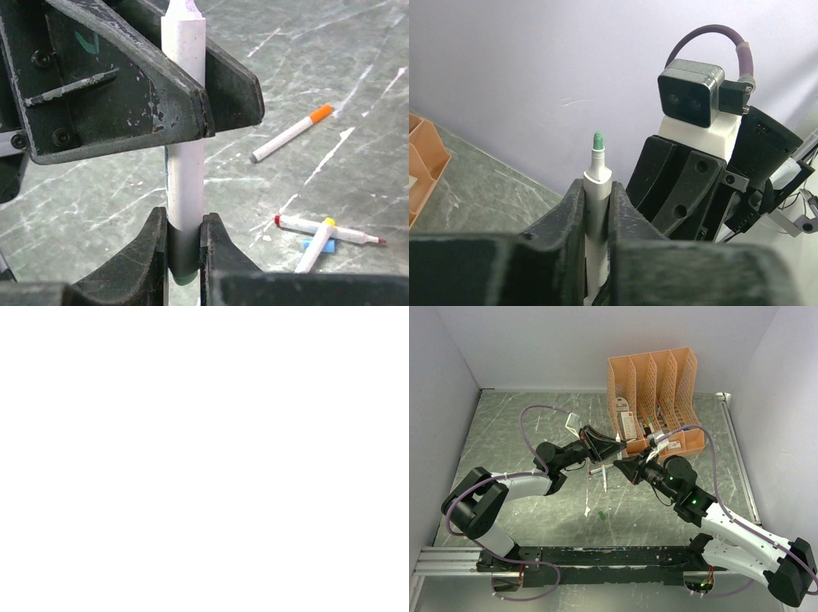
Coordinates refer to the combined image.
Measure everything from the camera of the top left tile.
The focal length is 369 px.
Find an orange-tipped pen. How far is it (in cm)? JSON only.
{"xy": [289, 134], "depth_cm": 46.9}
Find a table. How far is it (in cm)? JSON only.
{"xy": [366, 49], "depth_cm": 51.8}
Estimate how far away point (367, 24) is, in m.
0.545
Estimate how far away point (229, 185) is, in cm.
46.5
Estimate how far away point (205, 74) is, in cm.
11.8
